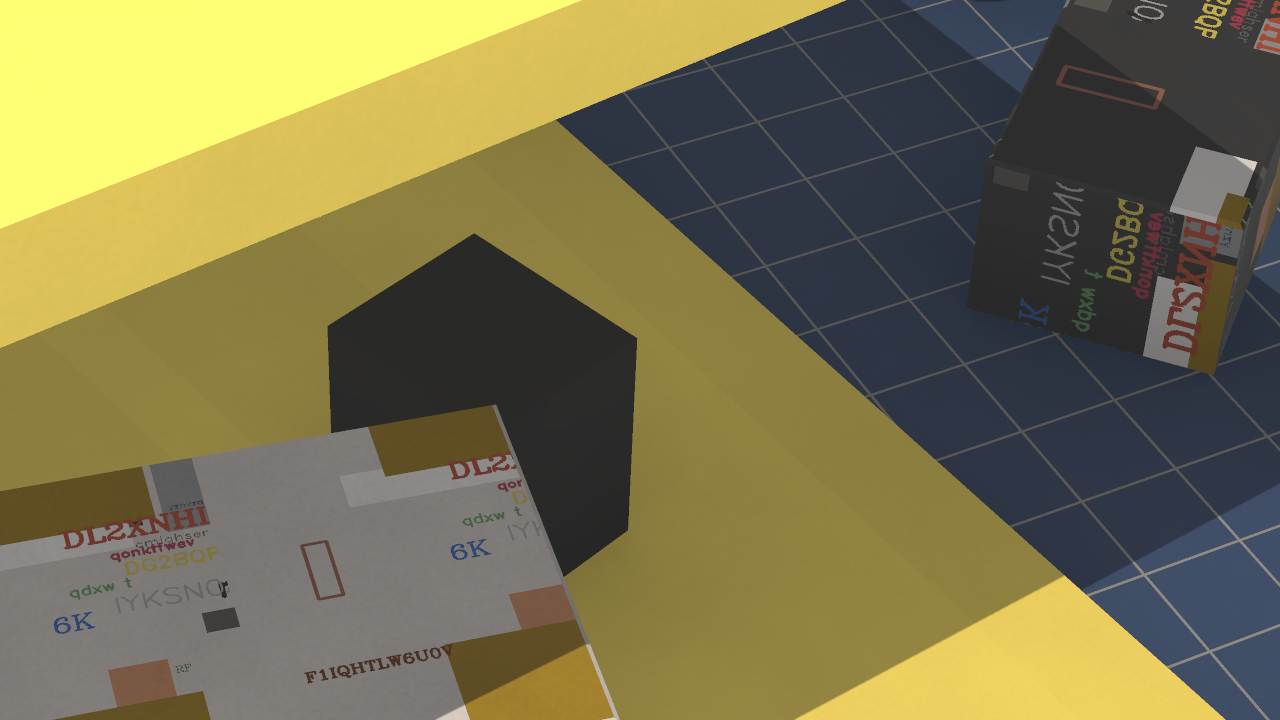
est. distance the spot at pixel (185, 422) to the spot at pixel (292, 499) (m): 0.129
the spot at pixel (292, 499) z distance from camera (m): 0.468
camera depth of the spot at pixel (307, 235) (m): 0.632
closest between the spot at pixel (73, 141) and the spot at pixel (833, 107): spot at pixel (73, 141)
